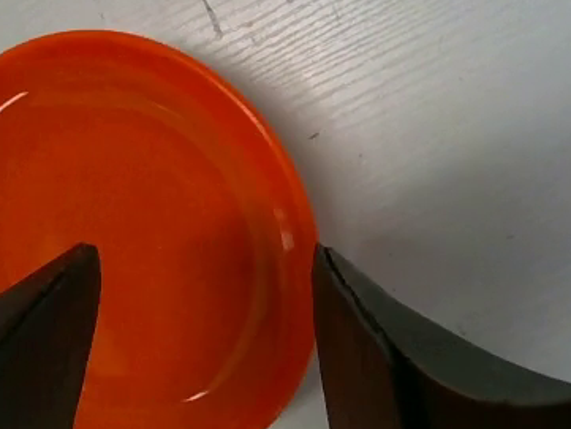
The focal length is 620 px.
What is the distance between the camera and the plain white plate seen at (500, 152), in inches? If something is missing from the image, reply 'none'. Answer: none
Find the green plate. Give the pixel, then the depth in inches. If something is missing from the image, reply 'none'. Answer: none
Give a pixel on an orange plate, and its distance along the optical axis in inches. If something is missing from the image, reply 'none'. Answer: (122, 200), 8.4 inches
